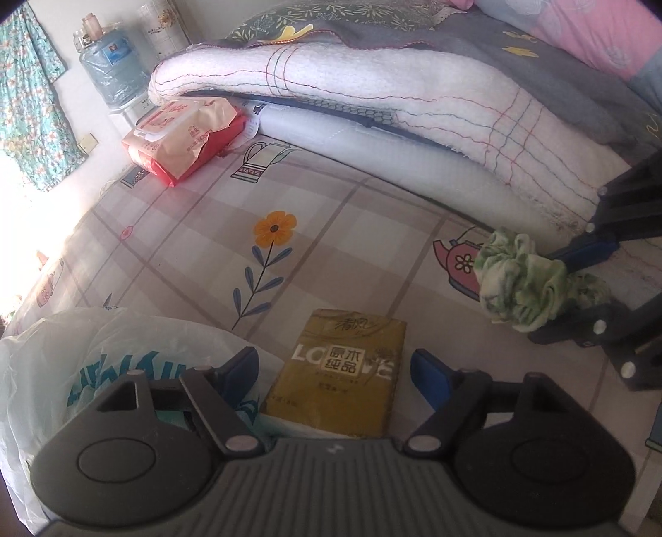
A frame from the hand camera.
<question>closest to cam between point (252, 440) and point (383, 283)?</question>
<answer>Point (252, 440).</answer>
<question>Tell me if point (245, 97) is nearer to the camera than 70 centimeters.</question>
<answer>Yes.</answer>
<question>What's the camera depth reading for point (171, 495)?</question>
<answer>~4.1 centimeters.</answer>
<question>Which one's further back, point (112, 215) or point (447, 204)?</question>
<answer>Point (112, 215).</answer>
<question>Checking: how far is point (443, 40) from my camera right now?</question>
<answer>~21.6 centimeters.</answer>
